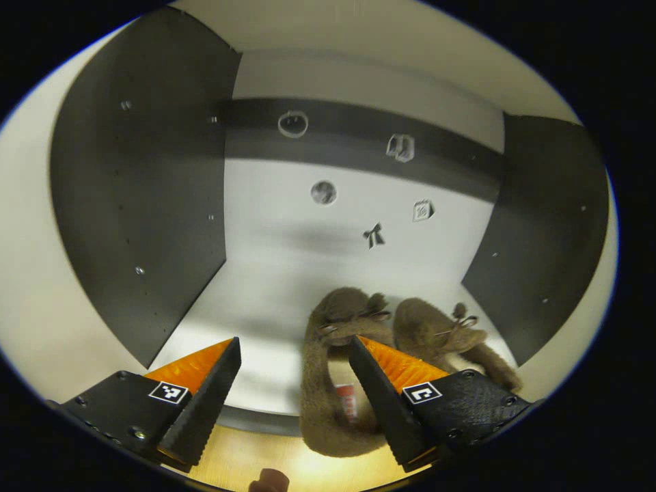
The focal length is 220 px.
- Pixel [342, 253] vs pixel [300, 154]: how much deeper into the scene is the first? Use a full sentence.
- The depth gap between pixel [300, 154] and the farther pixel [342, 253] is 99 mm.
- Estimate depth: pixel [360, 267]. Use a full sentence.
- From the viewpoint of this photo, pixel [360, 267] is 430 mm away.
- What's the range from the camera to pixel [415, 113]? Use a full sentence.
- Seen from the camera, pixel [415, 113] lies at a depth of 277 mm.
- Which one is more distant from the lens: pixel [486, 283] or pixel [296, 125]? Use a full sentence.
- When pixel [486, 283] and pixel [296, 125] are compared by camera distance, the farther is pixel [486, 283].
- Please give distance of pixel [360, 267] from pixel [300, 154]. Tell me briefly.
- Straight-line distance, pixel [360, 267] to pixel [300, 154]: 263 mm.
